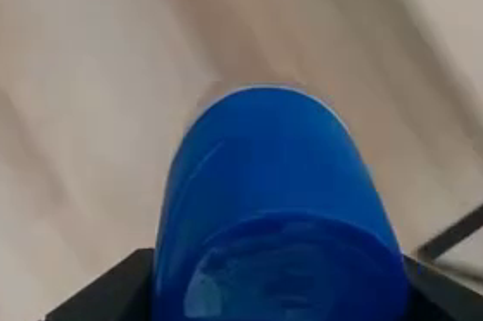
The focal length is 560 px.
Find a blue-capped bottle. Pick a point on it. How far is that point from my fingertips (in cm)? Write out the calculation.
Where the fingertips would meet: at (273, 269), depth ≈ 10.9 cm
Blue-capped bottle: at (275, 299), depth ≈ 8.2 cm
Forward = object depth - fingertip depth = 8.2 - 10.9 = -2.7 cm
Right of the fingertips ≈ -0.2 cm
Down from the fingertips ≈ 0.0 cm
Straight-line distance = √(forward² + right² + down²) = √((-2.7)² + (-0.2)² + 0.0²) = 2.7 cm
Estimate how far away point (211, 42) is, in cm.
33.4
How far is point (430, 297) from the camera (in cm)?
8.3
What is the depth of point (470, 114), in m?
0.205
